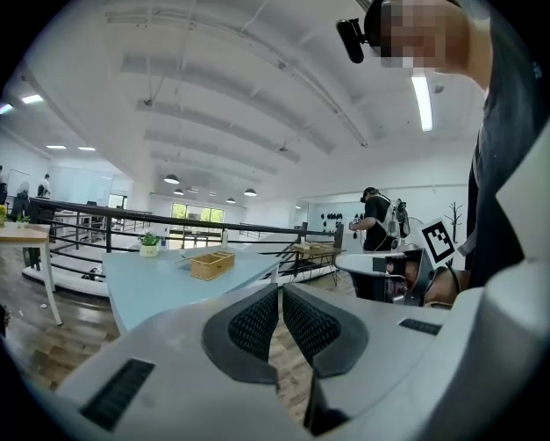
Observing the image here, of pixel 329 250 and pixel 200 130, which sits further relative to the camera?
pixel 200 130

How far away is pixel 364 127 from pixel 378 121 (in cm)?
37.2

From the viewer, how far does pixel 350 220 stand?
5.182 m

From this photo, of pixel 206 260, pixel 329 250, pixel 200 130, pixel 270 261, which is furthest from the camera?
pixel 200 130

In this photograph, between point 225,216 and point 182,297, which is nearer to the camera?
point 182,297

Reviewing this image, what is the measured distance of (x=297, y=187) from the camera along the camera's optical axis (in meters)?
5.102

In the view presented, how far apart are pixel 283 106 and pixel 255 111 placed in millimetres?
776

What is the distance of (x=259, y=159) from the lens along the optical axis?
5.318m

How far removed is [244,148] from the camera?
15.119 ft

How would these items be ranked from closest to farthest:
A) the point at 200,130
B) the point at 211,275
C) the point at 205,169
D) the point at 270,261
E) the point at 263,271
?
the point at 211,275 < the point at 263,271 < the point at 270,261 < the point at 200,130 < the point at 205,169

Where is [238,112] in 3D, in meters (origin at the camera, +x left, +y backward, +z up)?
(1.012, -2.937, 2.917)

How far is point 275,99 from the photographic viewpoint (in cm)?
238.5

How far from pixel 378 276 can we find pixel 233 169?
22.301ft

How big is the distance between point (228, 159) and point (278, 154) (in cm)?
206.0

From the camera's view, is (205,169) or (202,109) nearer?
(202,109)

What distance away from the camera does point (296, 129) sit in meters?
3.117

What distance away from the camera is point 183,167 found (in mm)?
5423

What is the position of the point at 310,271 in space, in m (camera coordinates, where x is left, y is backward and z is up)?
(-0.760, -2.659, -1.075)

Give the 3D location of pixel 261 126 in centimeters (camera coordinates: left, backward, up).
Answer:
(40.1, -343.4, 281.0)

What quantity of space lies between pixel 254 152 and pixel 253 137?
878 mm

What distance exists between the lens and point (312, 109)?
2499 millimetres

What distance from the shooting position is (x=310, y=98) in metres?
2.201

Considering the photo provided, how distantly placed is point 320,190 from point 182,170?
626.0 cm
